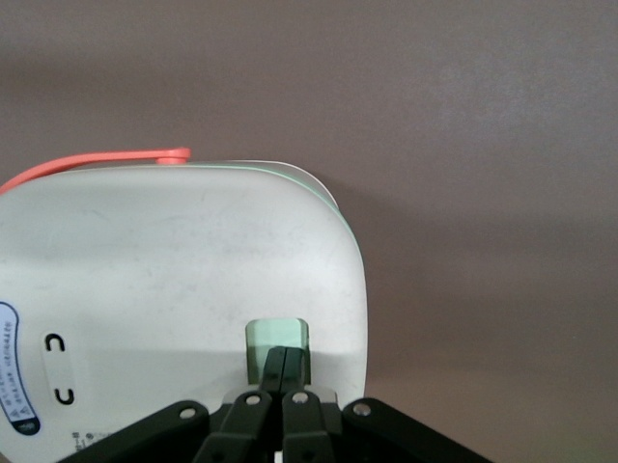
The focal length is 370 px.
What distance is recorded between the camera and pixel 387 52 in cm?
29.4

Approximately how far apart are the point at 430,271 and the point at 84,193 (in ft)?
0.90

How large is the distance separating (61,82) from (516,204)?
39.5 cm

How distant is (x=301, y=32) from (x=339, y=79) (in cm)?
4.7

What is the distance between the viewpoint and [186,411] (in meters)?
0.10

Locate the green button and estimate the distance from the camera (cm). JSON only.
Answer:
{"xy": [277, 338], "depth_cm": 15.1}

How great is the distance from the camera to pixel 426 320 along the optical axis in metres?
0.34

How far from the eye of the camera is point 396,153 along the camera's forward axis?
1.020 ft

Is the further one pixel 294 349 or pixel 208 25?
pixel 208 25

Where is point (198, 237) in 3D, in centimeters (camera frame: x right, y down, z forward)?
(-4.4, 0.2, 14.3)

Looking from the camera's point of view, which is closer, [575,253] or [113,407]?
[113,407]

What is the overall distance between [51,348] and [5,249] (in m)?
0.04

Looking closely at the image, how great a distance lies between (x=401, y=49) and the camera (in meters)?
0.29

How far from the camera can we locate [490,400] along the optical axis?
1.174ft

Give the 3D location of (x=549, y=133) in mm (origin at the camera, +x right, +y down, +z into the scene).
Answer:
(195, -82, 304)

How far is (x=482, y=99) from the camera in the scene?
30.0cm

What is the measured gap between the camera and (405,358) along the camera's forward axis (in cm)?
35.0

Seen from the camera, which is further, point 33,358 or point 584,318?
point 584,318
